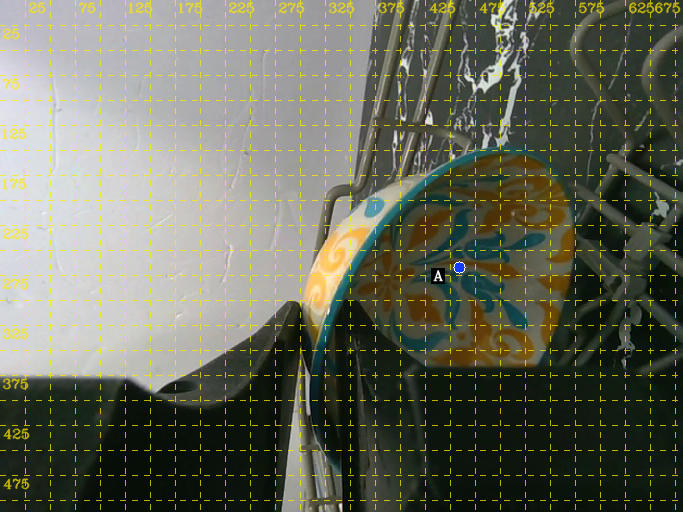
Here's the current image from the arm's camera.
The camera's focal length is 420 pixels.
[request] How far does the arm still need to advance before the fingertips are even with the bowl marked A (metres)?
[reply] 0.024 meters
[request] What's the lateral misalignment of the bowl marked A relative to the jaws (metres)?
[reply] Right by 0.056 meters
